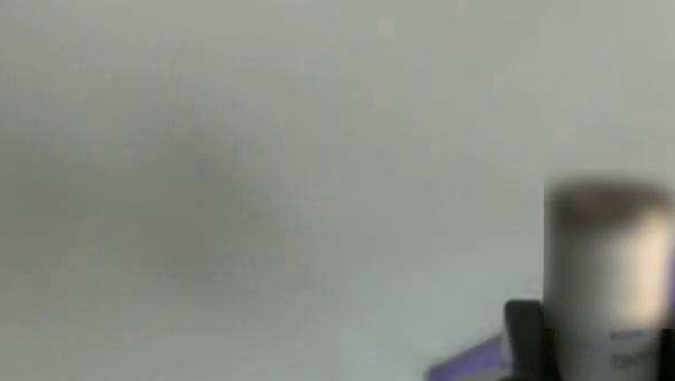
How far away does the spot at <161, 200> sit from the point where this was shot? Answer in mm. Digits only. 358
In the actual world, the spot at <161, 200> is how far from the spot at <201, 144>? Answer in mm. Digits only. 29
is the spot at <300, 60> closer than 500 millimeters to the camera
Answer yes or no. yes
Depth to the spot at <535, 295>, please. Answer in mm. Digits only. 312
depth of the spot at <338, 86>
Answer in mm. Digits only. 332
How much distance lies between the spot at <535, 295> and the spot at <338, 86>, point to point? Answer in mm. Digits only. 112
